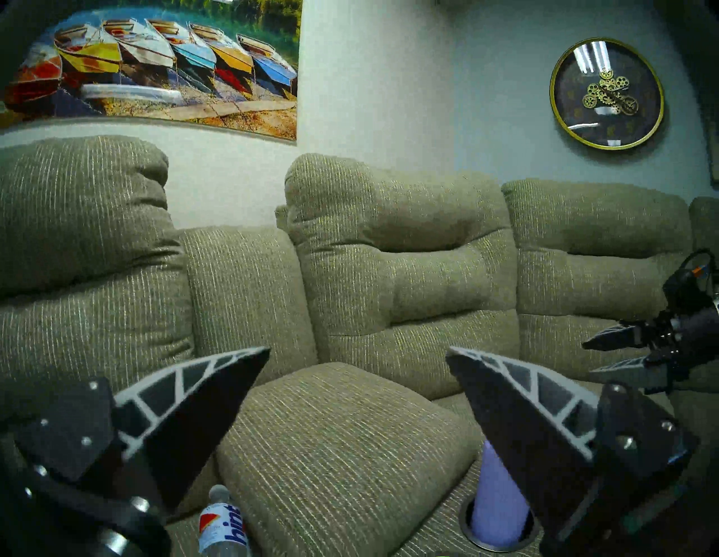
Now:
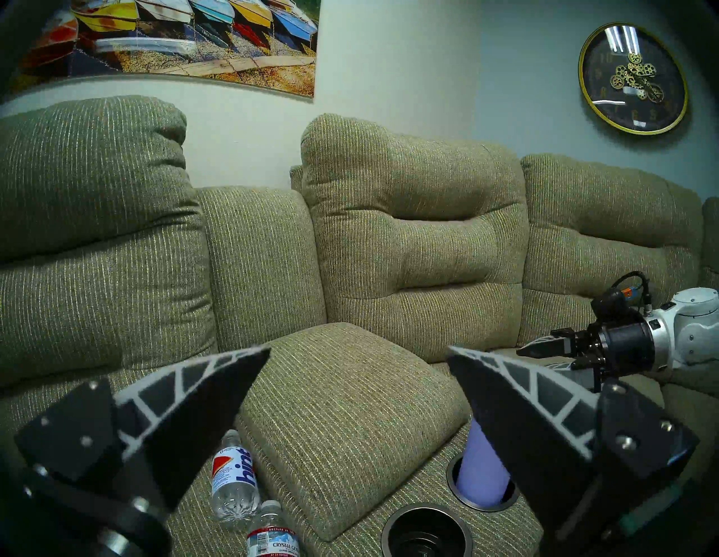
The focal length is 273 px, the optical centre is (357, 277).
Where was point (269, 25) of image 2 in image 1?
[250, 70]
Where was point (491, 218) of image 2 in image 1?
[478, 245]
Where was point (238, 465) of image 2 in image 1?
[227, 523]
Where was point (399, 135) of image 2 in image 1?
[380, 171]
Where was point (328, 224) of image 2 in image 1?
[315, 261]
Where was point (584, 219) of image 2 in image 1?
[570, 238]
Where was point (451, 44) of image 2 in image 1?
[425, 84]
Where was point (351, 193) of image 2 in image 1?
[337, 229]
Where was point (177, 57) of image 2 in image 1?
[161, 101]
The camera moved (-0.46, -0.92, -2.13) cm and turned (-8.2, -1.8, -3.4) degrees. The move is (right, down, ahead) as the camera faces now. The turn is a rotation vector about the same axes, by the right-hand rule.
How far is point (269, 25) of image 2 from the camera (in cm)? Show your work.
Match in image 1: (250, 70)
Lens distortion: too large to triangulate
Depth by eye ≈ 74.2 cm
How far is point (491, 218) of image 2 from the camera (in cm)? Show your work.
Match in image 1: (478, 245)
Lens distortion: small
With the camera's turn undone = (478, 245) rotated by (8.2, 1.8, 3.4) degrees = (495, 212)
Shift in y = 212 - 218 = -6 px, too small to triangulate
Depth by eye ≈ 82.1 cm
